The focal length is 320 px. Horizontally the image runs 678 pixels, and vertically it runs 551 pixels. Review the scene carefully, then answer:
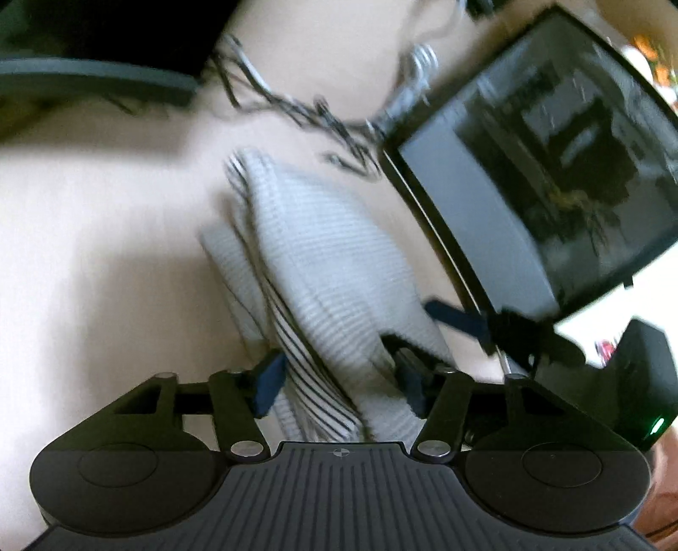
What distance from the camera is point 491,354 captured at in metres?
0.396

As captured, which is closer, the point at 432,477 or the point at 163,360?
the point at 432,477

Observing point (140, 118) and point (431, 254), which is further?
point (431, 254)

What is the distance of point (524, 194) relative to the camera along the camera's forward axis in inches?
14.11

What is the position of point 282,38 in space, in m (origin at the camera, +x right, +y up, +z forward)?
(-0.068, 0.284, 0.289)

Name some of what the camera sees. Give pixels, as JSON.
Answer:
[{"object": "glass-sided computer case", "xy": [551, 161]}]

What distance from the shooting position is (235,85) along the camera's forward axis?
306 millimetres

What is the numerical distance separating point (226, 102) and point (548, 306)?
1.494 ft

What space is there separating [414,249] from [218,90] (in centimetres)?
31.7

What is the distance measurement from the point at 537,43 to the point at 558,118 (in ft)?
0.396

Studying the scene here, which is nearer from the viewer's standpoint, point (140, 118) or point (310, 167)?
point (140, 118)

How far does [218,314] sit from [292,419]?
0.270 feet

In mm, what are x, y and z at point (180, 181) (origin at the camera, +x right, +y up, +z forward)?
(-125, 77, 217)

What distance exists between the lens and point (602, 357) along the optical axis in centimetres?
37.8

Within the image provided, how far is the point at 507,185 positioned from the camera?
0.374m

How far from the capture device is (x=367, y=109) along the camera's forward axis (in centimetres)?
45.3

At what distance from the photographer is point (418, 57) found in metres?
0.365

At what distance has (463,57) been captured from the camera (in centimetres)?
40.0
